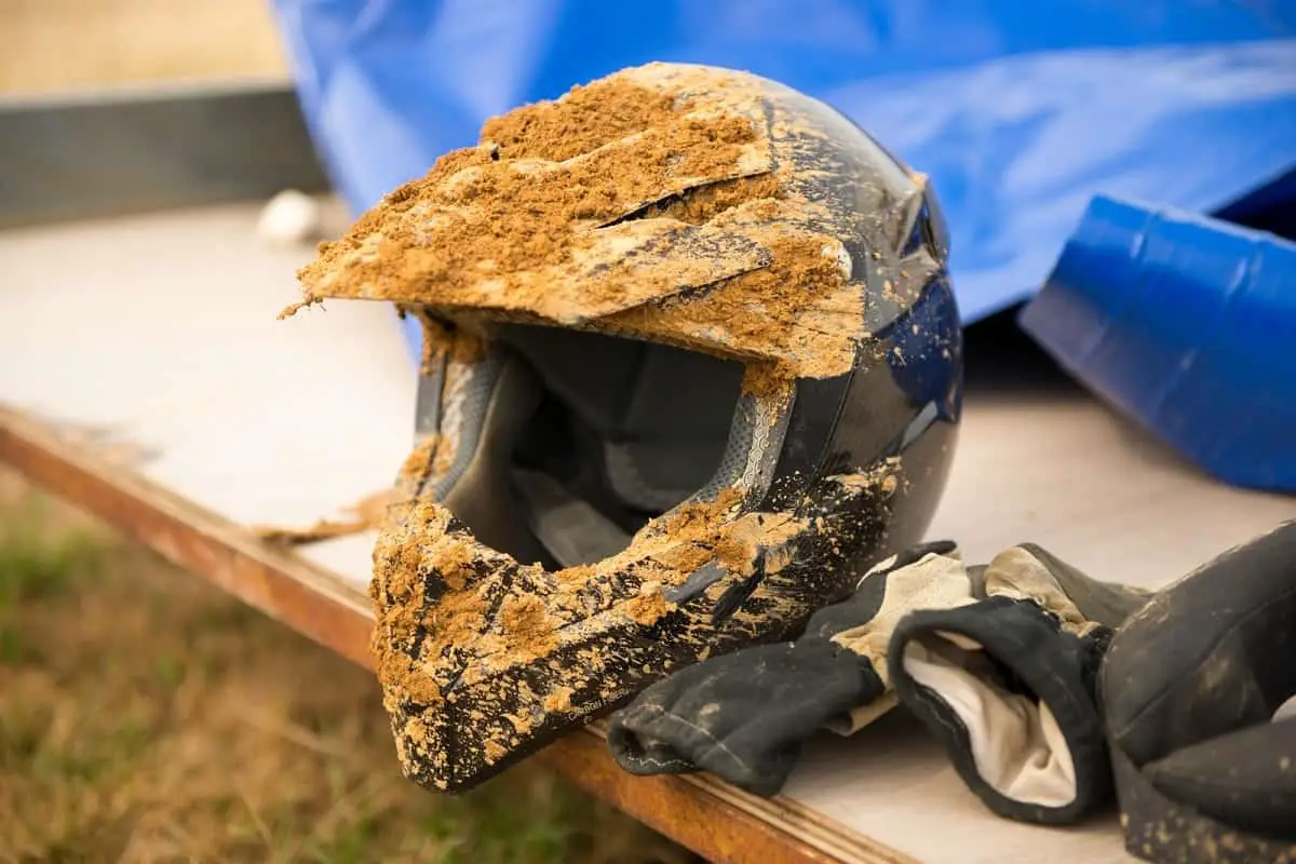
gripper opening for the glove cuff: 0.096 m
Distance (the helmet chin bar at 592,615, the glove cuff at 1007,703): 0.166 m
